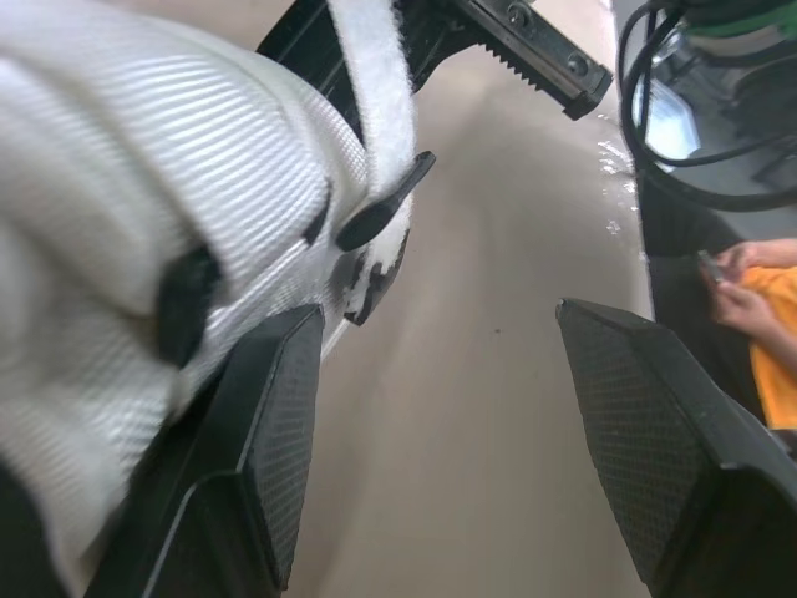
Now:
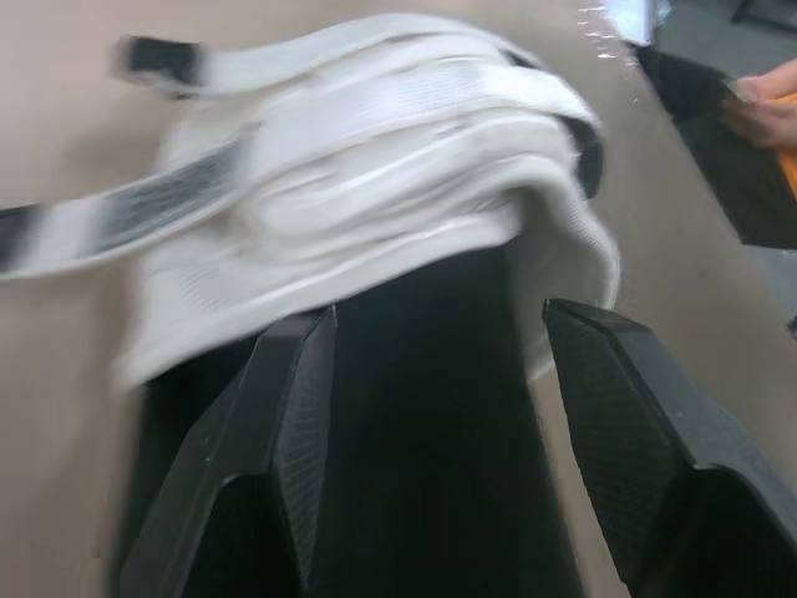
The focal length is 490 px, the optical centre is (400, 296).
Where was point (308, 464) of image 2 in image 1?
on the gripper
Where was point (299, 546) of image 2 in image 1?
on the gripper
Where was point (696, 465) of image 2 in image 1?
on the gripper
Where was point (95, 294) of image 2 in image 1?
out of view
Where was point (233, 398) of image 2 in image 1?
on the gripper
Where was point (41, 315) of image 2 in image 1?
out of view
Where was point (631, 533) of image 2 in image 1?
on the gripper
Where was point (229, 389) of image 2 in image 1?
on the gripper
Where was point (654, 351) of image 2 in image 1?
on the gripper
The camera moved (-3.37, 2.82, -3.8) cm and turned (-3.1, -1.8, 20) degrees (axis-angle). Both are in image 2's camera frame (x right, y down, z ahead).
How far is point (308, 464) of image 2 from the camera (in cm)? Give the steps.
In image 1: it moves with the camera, so can't triangulate
Depth: about 6.7 cm
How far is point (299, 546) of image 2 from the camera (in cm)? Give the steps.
In image 1: it moves with the camera, so can't triangulate
Depth: about 6.0 cm
